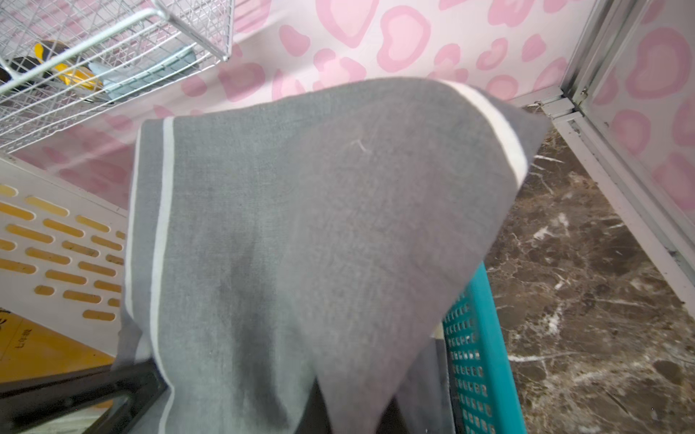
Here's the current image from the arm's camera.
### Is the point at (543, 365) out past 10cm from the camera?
yep

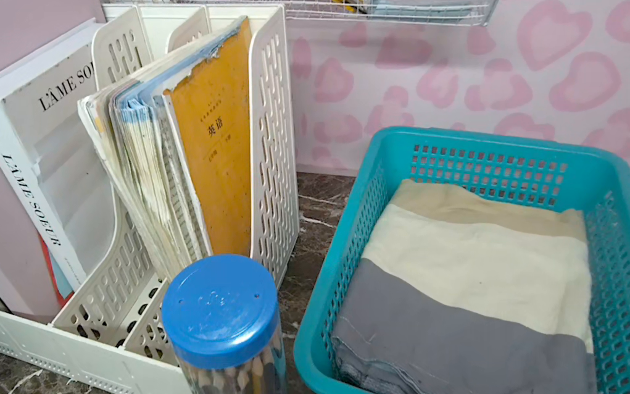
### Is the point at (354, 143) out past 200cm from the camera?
nope

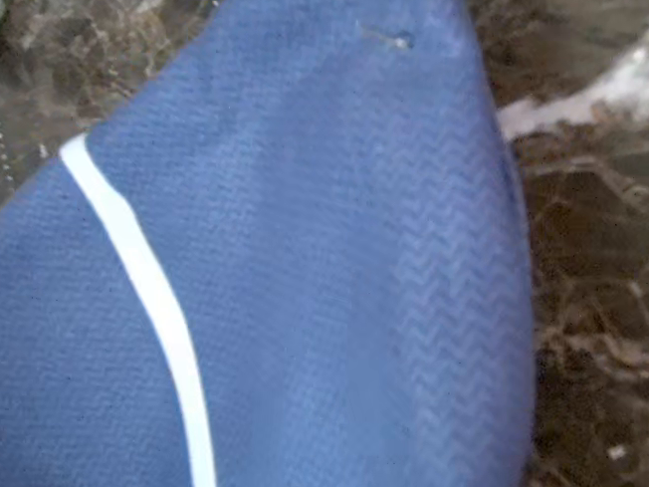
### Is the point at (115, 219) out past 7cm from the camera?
yep

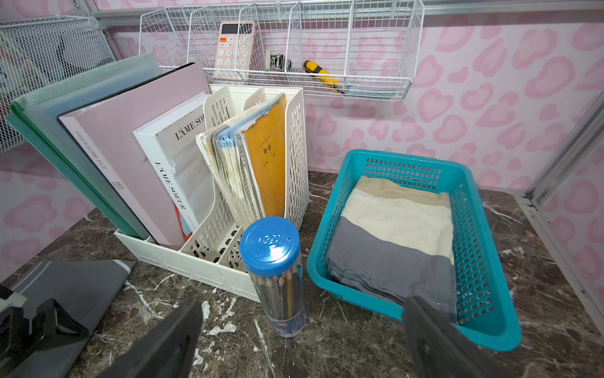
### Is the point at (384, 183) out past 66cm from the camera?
nope

